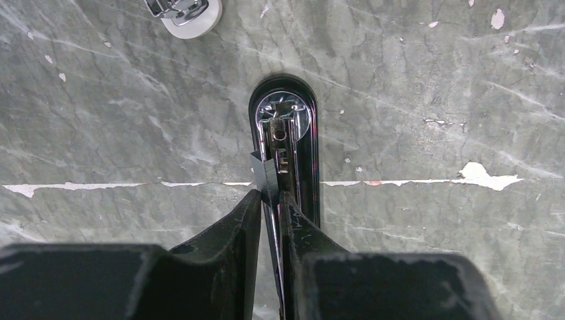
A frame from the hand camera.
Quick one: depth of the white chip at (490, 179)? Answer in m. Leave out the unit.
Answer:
0.164
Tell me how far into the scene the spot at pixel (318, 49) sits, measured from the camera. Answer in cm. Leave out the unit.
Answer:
14.5
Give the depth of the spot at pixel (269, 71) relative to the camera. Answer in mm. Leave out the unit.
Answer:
151
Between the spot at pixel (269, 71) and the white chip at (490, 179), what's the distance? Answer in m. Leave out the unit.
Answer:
0.140
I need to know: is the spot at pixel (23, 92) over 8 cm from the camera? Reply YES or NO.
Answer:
YES
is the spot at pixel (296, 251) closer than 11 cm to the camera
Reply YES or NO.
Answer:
YES
